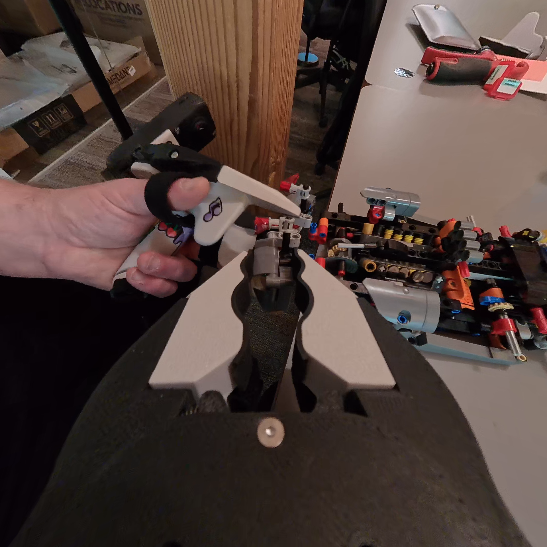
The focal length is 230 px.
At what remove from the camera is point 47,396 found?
0.616 ft

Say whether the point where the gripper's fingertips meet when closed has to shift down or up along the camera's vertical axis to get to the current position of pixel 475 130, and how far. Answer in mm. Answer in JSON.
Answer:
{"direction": "up", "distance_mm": 183}

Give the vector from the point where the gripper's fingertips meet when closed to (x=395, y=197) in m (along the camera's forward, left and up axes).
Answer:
(0.026, -0.094, 0.044)

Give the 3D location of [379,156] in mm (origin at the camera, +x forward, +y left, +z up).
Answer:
(277, -128, 141)

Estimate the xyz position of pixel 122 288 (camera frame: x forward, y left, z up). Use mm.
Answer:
(170, 112, -11)

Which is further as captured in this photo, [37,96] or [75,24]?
[37,96]

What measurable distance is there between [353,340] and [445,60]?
0.531 m

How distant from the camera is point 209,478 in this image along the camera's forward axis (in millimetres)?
43

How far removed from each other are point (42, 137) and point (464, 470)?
78.74 inches

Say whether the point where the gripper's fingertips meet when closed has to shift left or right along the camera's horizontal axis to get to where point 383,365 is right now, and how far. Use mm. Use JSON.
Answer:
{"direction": "right", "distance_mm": 32}

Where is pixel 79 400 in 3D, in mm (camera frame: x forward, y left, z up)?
(196, 166, -109)

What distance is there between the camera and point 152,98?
1.703m

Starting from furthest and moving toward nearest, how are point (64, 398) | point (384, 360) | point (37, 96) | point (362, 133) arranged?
point (37, 96) → point (362, 133) → point (64, 398) → point (384, 360)

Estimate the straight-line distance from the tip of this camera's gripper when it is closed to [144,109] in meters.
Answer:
2.076

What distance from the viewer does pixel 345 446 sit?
0.156 feet

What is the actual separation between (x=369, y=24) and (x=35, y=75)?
6.126 feet

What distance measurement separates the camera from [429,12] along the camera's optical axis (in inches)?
20.23

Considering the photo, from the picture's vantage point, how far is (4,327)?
0.656ft

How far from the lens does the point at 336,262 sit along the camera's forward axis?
17.1cm

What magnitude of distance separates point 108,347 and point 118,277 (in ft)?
0.355

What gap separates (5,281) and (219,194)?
23.0 centimetres

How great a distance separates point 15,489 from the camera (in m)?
0.143

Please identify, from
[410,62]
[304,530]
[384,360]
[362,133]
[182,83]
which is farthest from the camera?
[410,62]

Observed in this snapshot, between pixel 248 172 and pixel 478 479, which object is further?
pixel 248 172

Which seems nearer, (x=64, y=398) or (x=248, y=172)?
(x=64, y=398)

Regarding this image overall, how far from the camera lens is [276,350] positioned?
89.7cm

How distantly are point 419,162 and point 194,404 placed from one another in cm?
33.5
